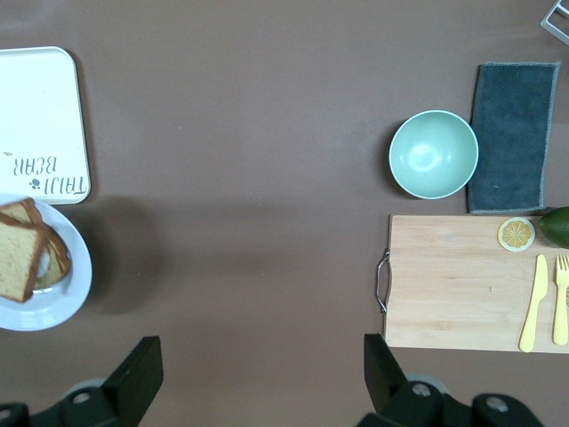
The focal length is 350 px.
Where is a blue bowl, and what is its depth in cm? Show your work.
Position in the image: (433, 150)
Endpoints: (388, 154), (477, 154)
Size in the image = 477 - 388 = 89 px
Physical size: about 13.1 cm
Depth = focal length * physical size / size in the image = 350 * 13.1 / 89 = 51.5 cm
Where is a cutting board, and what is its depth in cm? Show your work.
Position in the image: (460, 293)
Endpoints: (476, 349), (481, 216)
Size in the image = sqrt((481 - 476)^2 + (349 - 216)^2) = 133 px
Physical size: about 23.4 cm
Depth = focal length * physical size / size in the image = 350 * 23.4 / 133 = 61.6 cm
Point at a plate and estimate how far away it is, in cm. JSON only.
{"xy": [54, 304], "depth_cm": 62.7}
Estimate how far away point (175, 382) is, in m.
0.657
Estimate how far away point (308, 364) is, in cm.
63.4
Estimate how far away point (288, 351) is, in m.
0.633
